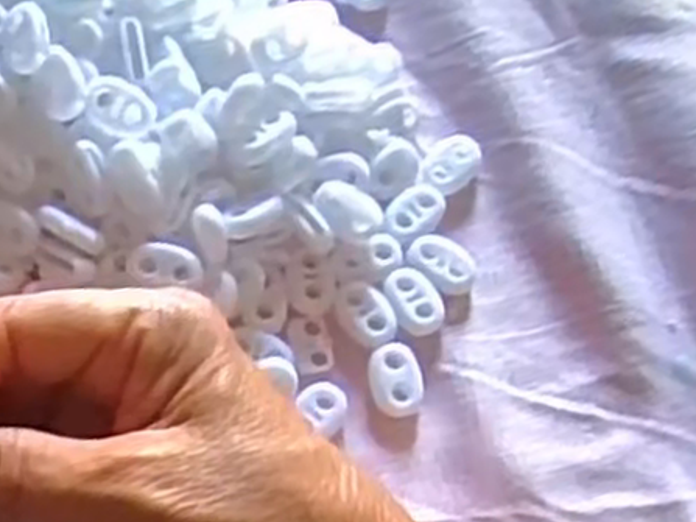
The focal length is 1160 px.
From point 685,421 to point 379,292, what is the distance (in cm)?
9.9

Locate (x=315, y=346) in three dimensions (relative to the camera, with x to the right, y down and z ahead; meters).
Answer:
(-0.011, 0.026, 0.353)

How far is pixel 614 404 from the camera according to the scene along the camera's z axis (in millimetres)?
361

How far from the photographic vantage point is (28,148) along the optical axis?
34.0 cm

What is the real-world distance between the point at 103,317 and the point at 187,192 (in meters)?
0.08

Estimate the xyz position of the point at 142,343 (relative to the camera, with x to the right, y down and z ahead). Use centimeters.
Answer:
(-4.9, 1.9, 26.8)

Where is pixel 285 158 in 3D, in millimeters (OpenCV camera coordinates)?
(-20, -31, 356)

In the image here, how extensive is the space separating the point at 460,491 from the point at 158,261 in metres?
0.11

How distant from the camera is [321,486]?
26.2cm

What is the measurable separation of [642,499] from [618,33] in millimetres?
159

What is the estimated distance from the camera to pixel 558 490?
1.135 feet

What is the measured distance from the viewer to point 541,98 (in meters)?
0.40

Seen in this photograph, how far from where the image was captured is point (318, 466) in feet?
0.87

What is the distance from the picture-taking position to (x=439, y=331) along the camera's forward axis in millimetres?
360

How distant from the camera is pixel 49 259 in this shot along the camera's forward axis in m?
0.34

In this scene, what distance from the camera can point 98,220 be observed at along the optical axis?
345 millimetres

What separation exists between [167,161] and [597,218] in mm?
138

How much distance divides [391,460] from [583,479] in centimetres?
5.6
